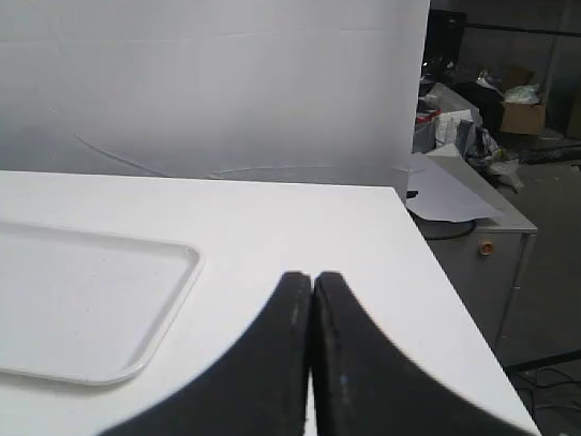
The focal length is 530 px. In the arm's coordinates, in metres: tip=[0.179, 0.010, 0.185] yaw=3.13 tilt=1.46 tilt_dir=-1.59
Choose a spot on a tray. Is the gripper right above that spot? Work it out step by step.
Tray: at (69, 306)
Where the gripper would land: below the picture
Offset right in the picture: about -0.181 m
Offset up in the picture: about 0.268 m
Picture right, in the arm's axes = (cos(yaw), sin(yaw)) = (cos(3.13), sin(3.13)) = (-1.000, 0.012)
Picture up, in the arm's axes = (-sin(yaw), cos(yaw)) = (-0.012, -1.000)
Move = offset right * picture right + offset up * picture up = -0.181 * (-1.000, 0.012) + 0.268 * (-0.012, -1.000) = (0.178, -0.270) m
Goal = tip + move = (0.179, 0.010) + (0.178, -0.270) = (0.357, -0.260) m
Distance to move = sqrt(0.178^2 + (-0.270)^2) = 0.323 m
Lined up (within 0.02 m)? 0.323 >= 0.02, so no
